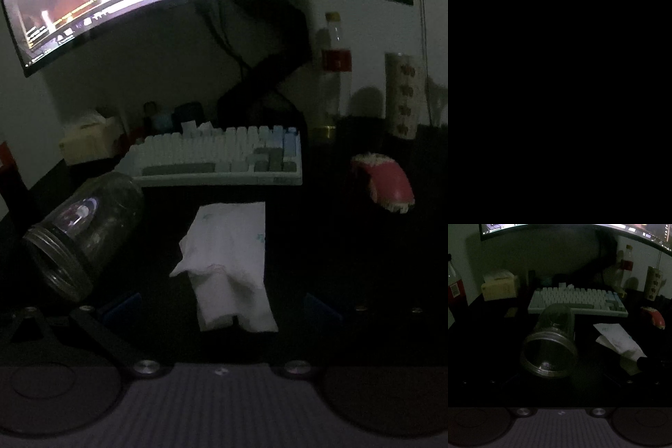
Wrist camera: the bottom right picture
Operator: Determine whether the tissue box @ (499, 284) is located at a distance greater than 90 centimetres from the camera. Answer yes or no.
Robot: no
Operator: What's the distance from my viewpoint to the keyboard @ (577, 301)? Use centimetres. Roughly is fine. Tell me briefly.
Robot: Looking through the camera, the keyboard @ (577, 301) is about 38 centimetres away.
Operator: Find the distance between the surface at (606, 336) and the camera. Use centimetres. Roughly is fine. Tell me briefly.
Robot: The camera sees the surface at (606, 336) at a depth of 28 centimetres.
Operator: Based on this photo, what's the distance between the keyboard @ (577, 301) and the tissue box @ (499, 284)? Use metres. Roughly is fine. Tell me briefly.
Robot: The segment joining the keyboard @ (577, 301) and the tissue box @ (499, 284) has a length of 0.29 metres.
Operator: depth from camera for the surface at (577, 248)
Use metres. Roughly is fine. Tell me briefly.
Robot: In camera coordinates, the surface at (577, 248) has a depth of 0.47 metres.
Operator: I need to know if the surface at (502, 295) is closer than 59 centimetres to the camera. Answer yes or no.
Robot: yes
